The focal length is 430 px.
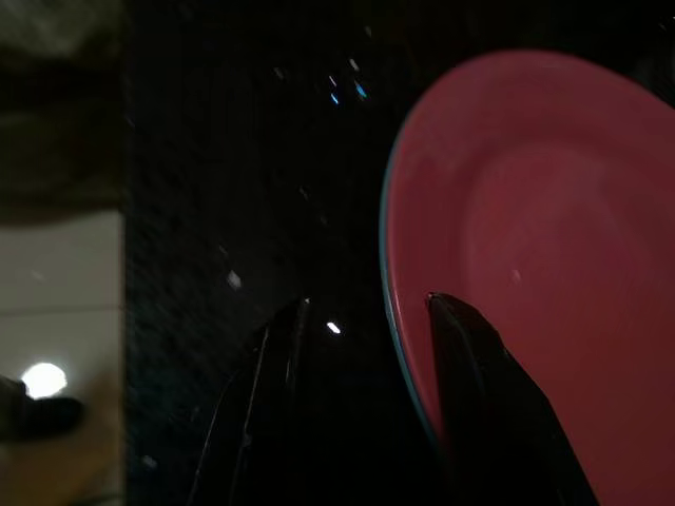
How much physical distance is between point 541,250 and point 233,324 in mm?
114

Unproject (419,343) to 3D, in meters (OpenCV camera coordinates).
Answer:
(0.019, 0.024, 0.102)

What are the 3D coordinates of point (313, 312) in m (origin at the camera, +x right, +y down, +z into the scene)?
(-0.006, 0.018, 0.105)

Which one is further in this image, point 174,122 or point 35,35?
point 35,35

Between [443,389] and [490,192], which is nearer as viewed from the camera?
[443,389]

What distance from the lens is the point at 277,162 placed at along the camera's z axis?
0.15 m

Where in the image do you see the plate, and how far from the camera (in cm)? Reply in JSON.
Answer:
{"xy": [550, 233], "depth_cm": 16.3}

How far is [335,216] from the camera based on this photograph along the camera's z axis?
0.413ft

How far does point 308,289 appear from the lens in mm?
114

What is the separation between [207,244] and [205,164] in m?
0.03

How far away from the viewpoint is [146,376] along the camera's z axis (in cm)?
10.8

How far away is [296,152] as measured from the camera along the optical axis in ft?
0.50

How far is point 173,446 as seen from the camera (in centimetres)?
10.4

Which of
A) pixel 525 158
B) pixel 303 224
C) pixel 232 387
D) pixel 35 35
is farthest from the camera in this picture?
pixel 35 35

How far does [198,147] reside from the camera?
138mm

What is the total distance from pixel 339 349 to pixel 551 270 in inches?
3.72

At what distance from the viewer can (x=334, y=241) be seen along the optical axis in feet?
0.39
